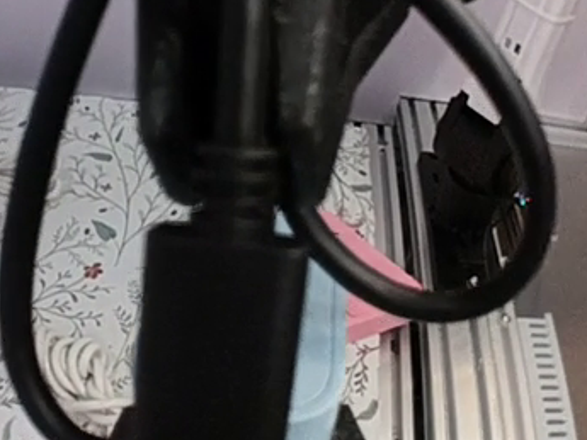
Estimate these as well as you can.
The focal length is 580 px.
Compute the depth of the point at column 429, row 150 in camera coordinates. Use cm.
Estimated at 67.3 cm.
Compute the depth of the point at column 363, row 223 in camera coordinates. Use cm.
Estimated at 58.1 cm.
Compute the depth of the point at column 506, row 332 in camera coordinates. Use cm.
Estimated at 50.3 cm.
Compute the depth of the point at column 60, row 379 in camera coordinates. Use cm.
Estimated at 42.5 cm.
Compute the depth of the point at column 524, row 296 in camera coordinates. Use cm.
Estimated at 53.5 cm.
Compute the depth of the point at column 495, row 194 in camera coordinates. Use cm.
Estimated at 51.2 cm.
